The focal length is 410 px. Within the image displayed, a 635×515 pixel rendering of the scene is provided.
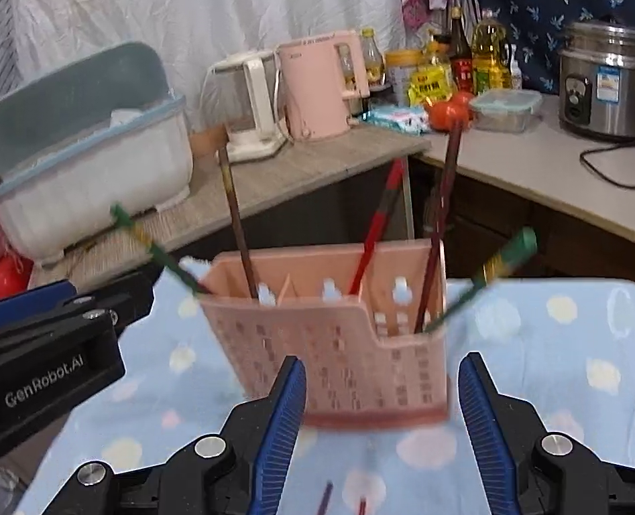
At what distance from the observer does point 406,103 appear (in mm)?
1016

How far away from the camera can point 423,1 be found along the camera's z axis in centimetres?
108.0

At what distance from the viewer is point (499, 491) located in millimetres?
66

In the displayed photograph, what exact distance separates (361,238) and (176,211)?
561 millimetres

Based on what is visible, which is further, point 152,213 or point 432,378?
point 152,213

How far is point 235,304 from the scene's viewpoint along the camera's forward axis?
292 mm

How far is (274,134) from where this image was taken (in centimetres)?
86.0

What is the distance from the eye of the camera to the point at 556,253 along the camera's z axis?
702 millimetres

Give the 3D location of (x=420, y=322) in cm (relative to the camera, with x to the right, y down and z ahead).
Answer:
(7.8, 5.0, 31.0)

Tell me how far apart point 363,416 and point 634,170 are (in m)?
0.664

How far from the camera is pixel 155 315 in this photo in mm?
538

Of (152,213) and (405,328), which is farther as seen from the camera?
(152,213)

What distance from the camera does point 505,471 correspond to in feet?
0.219

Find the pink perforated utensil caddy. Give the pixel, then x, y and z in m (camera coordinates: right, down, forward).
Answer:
(339, 350), at (0.015, 0.067, 0.294)

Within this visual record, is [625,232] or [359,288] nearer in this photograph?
[359,288]

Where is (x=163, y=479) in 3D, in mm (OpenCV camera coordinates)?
(-31, 42, 68)

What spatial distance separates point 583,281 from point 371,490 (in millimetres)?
316

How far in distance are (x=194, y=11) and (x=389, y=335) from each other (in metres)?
0.863
